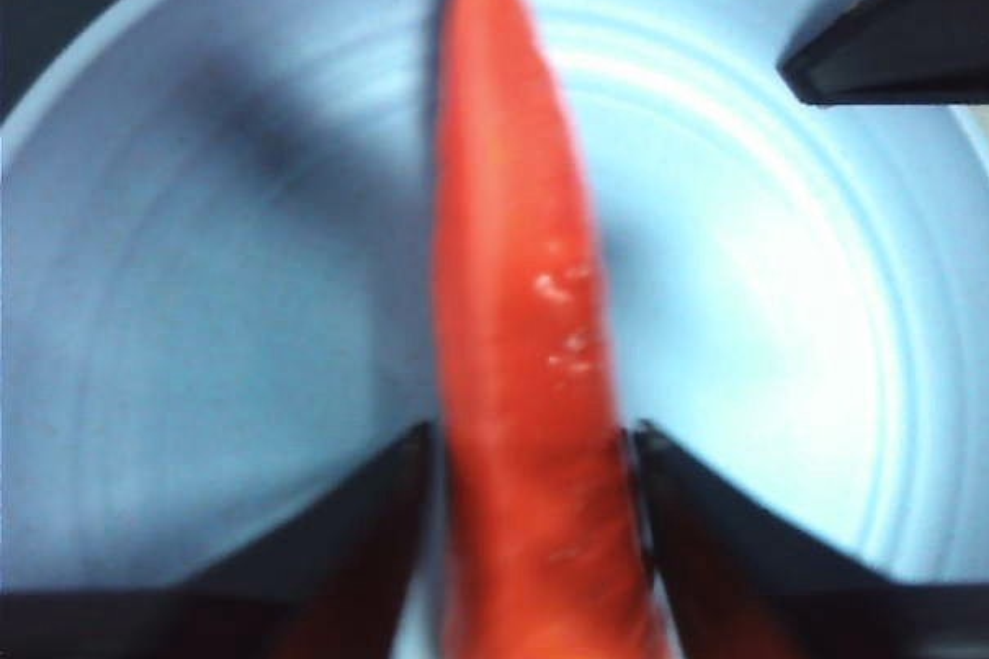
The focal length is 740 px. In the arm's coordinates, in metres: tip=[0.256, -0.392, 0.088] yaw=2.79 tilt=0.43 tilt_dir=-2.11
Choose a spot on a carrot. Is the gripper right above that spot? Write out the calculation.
Carrot: at (523, 329)
Where the gripper would land: (535, 445)
Gap right in the image ≈ -0.002 m
Gap up in the image ≈ 0.020 m
Image right, in the arm's axes = (cos(yaw), sin(yaw)) = (cos(2.79), sin(2.79)) = (-0.939, 0.344)
Image up, in the arm's axes = (-sin(yaw), cos(yaw)) = (-0.344, -0.939)
Move = gap right × image right + gap up × image up = -0.002 × (-0.939, 0.344) + 0.020 × (-0.344, -0.939) = (-0.005, -0.019) m
New position = tip + move = (0.256, -0.392) + (-0.005, -0.019) = (0.251, -0.411) m
Length of the move = √((-0.005)² + (-0.019)²) = 0.01965 m
Lined up (within 0.02 m)? 0.01965 < 0.02, so yes
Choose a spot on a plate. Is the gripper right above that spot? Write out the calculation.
Plate: at (196, 313)
Where the gripper would land: (535, 445)
Gap right in the image ≈ -0.061 m
Gap up in the image ≈ 0.023 m
Image right, in the arm's axes = (cos(yaw), sin(yaw)) = (cos(2.79), sin(2.79)) = (-0.939, 0.344)
Image up, in the arm's axes = (-sin(yaw), cos(yaw)) = (-0.344, -0.939)
Move = gap right × image right + gap up × image up = -0.061 × (-0.939, 0.344) + 0.023 × (-0.344, -0.939) = (0.049, -0.043) m
New position = tip + move = (0.256, -0.392) + (0.049, -0.043) = (0.305, -0.435) m
Length of the move = √(0.049² + (-0.043)²) = 0.065 m
Lined up (within 0.02 m)? 0.065 ≥ 0.02, so no
